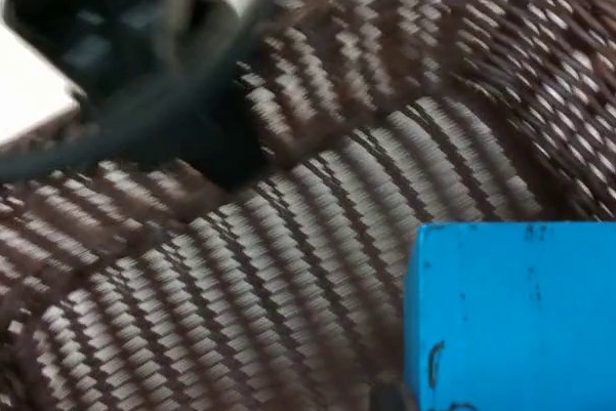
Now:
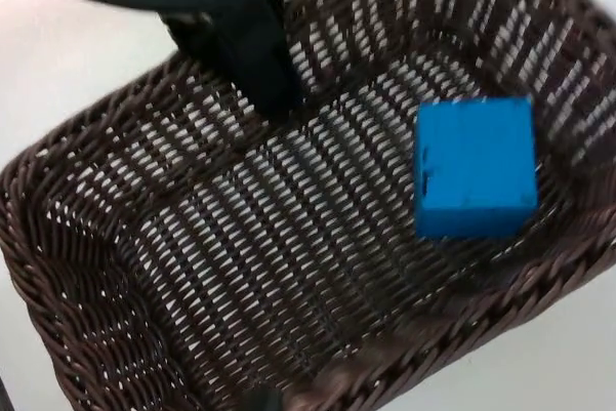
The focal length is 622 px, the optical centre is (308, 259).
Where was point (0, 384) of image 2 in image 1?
out of view
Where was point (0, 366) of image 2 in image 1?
out of view
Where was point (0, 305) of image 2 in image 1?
out of view
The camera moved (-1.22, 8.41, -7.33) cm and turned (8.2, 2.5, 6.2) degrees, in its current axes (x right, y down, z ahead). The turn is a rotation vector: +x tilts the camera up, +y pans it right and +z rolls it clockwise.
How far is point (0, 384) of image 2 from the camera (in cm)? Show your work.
Match in image 1: out of view, so can't triangulate
Depth: about 43.6 cm
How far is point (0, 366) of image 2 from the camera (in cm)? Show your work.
Match in image 1: out of view, so can't triangulate
Depth: about 44.3 cm
